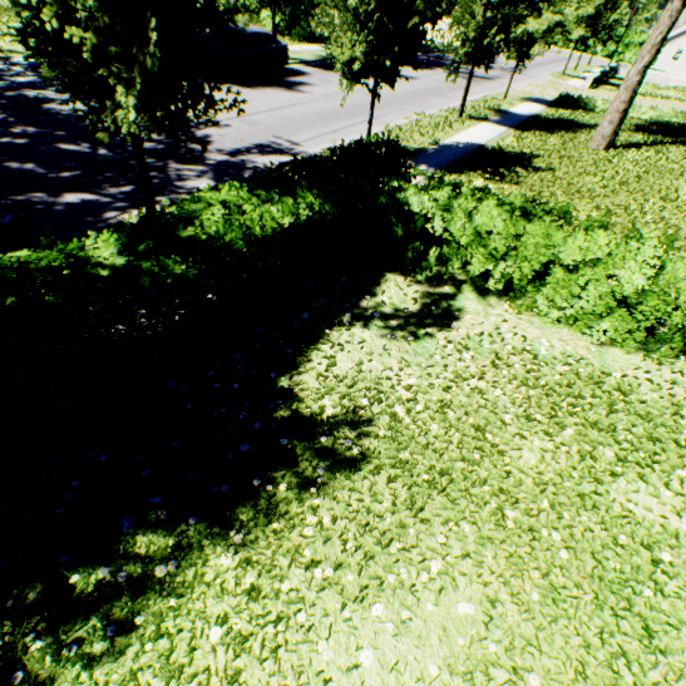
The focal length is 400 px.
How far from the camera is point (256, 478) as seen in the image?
4.17 metres

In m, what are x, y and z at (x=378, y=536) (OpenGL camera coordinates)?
(0.33, -1.77, -3.63)

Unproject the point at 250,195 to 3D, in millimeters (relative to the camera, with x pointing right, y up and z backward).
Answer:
(-1291, 2071, -5739)

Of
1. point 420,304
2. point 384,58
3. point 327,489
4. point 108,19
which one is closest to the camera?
point 327,489

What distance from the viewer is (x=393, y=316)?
650 centimetres

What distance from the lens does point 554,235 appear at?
569 cm

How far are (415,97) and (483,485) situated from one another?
21213 millimetres

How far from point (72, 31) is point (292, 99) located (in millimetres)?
13515

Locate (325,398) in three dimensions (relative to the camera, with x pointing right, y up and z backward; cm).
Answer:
(-21, -71, -510)

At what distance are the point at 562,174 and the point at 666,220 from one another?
3857 mm

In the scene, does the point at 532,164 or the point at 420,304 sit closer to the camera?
the point at 420,304

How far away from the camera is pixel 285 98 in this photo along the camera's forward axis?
54.2 ft

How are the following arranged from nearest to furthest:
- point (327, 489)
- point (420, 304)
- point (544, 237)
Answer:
point (327, 489) < point (544, 237) < point (420, 304)

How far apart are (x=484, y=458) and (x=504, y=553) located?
103cm

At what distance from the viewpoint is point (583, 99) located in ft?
74.3

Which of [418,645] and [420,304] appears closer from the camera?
[418,645]

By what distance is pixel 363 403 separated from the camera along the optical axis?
4.94 metres

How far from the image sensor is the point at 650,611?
3.24 meters

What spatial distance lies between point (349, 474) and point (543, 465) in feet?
7.16

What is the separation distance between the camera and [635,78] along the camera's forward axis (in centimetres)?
1391

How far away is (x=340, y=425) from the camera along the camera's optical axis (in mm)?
4735

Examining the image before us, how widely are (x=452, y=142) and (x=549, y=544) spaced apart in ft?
48.4

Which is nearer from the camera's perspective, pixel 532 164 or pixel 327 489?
pixel 327 489
